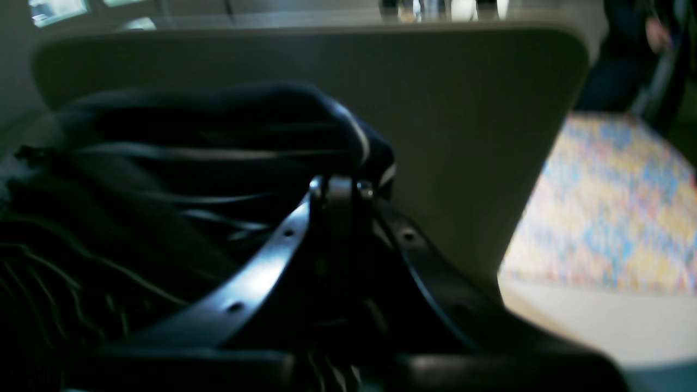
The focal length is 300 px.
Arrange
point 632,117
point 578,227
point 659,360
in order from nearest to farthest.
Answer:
point 659,360 → point 578,227 → point 632,117

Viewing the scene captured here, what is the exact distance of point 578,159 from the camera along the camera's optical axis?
83.8cm

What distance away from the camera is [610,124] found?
0.99m

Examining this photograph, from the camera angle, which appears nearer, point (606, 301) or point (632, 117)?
point (606, 301)

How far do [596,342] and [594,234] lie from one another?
257 mm

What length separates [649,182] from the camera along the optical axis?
2.479ft

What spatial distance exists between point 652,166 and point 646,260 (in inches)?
15.91

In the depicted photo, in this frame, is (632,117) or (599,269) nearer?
(599,269)

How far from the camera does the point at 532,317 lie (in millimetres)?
499

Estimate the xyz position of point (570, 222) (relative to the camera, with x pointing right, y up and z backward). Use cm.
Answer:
(48.8, -5.8, -65.4)

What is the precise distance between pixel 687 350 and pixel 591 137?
0.68 meters

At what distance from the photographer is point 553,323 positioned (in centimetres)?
49.0

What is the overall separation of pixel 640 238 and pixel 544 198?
190 mm

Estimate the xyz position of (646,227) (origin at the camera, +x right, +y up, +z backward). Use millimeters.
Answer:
(646, -67, -639)

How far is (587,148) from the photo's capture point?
2.890 feet

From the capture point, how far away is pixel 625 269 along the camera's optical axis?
1.838 ft

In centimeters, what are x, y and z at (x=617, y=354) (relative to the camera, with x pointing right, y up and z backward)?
(41.0, -24.2, -44.8)

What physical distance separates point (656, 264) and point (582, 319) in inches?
8.99

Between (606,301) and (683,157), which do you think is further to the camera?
(683,157)

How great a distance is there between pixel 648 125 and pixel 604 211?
0.58 meters

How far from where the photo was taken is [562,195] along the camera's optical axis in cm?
72.4

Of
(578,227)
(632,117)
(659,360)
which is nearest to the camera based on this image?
(659,360)

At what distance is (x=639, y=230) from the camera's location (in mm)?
634
